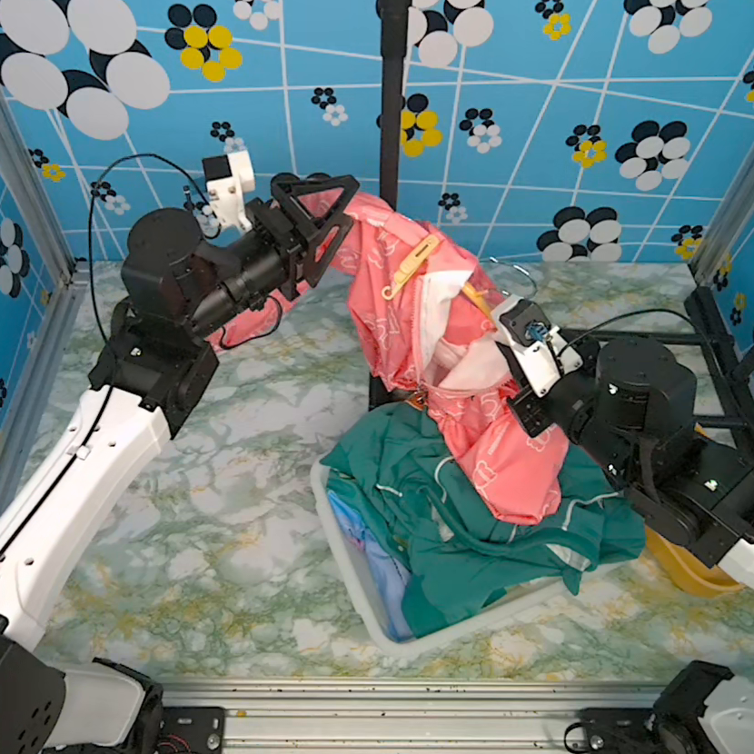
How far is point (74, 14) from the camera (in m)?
0.916
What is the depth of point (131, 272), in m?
0.494
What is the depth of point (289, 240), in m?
0.565
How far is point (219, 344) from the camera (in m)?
0.629
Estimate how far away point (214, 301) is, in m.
0.572
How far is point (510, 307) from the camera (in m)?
0.596
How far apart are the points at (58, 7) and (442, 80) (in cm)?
54.7
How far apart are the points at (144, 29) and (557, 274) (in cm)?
79.8
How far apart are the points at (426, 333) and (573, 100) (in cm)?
55.3
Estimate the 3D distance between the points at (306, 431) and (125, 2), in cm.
65.6
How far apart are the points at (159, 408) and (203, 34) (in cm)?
63.8
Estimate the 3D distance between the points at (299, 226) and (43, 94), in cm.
65.3
